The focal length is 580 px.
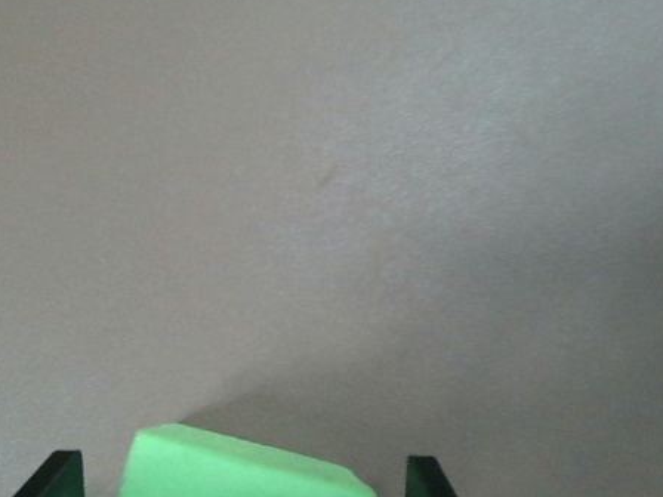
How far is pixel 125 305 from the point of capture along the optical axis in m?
0.196

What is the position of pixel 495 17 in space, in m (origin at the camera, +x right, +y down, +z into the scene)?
(0.063, -0.090, 0.232)

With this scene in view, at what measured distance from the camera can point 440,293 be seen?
0.207m

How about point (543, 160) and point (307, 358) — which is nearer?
point (307, 358)

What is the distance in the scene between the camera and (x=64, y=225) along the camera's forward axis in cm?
20.0

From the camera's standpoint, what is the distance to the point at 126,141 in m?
0.208

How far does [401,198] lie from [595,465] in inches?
4.43

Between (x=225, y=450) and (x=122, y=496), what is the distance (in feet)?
0.090

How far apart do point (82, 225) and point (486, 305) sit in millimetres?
147

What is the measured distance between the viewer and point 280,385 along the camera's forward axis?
7.68 inches

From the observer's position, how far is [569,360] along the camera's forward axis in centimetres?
20.6

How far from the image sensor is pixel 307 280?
0.203 m

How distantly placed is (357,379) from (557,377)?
6.9 centimetres

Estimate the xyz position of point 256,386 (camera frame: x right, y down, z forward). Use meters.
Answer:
(-0.026, 0.048, 0.194)

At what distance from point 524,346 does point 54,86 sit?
0.197 metres

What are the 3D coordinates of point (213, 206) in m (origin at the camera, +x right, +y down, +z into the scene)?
(-0.043, -0.015, 0.206)

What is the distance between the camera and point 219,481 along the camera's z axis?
0.433ft

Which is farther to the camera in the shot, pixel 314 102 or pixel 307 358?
pixel 314 102

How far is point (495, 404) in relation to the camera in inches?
7.88

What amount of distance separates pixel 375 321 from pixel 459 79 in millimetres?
98
